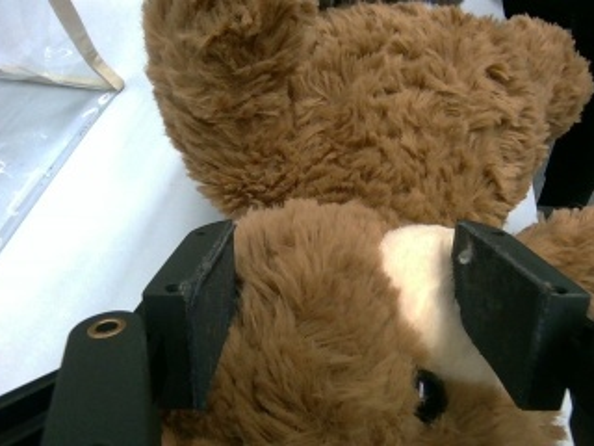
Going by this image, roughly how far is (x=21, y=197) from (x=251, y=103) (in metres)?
0.182

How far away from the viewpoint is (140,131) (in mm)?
284

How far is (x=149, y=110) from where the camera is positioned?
0.972 feet

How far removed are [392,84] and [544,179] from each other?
424 millimetres

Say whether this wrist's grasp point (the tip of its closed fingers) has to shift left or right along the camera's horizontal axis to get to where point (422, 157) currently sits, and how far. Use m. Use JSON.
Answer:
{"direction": "right", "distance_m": 0.037}

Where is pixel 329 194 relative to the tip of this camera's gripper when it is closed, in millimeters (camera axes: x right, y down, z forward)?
(1, -19, 52)

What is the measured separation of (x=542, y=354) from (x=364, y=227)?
0.061 metres

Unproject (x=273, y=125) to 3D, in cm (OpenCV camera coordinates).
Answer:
(-0.9, -4.0, 16.5)

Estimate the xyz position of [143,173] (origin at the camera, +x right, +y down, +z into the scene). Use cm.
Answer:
(-9.8, -3.2, 26.2)

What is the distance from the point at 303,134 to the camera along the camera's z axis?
16.6cm

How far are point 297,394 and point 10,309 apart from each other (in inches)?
7.67

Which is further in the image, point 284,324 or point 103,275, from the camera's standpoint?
point 103,275

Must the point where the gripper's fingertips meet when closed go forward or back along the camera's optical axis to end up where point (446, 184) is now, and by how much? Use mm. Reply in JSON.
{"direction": "forward", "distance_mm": 46}

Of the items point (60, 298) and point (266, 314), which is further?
point (60, 298)

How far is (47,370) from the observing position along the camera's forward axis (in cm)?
19.2

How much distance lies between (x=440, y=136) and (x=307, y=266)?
0.309 feet

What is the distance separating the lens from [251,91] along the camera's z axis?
0.520 ft

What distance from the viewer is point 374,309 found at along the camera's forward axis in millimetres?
95

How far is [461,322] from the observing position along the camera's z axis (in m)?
0.096

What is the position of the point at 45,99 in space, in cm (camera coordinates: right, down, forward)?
(-18.9, -9.3, 30.6)

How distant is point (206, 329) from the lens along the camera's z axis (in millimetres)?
78

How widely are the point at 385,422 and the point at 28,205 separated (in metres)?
0.252

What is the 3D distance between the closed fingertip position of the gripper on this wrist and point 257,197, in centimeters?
6.9

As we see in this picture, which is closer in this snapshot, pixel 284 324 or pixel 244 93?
pixel 284 324

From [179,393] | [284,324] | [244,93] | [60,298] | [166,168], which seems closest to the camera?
[179,393]

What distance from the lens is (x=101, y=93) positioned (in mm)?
308

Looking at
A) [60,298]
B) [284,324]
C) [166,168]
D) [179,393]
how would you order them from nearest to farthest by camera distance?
[179,393] < [284,324] < [60,298] < [166,168]
